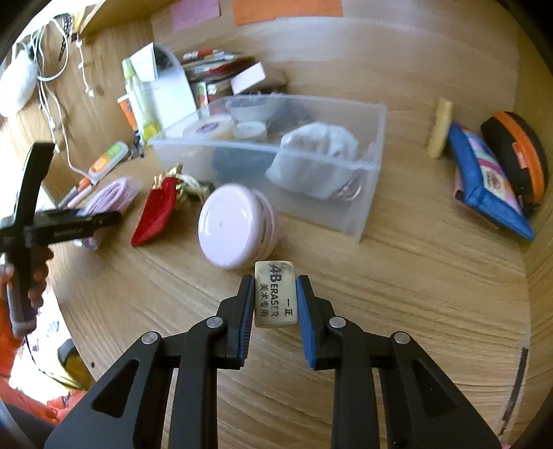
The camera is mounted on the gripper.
Operator: Along the camera's depth axis, how much farther is the spot at (169, 196) than the spot at (302, 162)?
Robot: 0.044 m
Operator: Along the camera's depth axis, how much farther is the spot at (290, 59) than the spot at (394, 364)?
Robot: 0.241 m
Operator: Along the camera's depth axis, how much farther is the spot at (136, 177) than the spot at (416, 268)?
Robot: 0.157 m
Operator: What's the camera's distance to the spot at (389, 158)?
Robot: 0.264 m
Operator: Distance between the spot at (136, 177) and the spot at (416, 268) please
Robot: 0.412 m
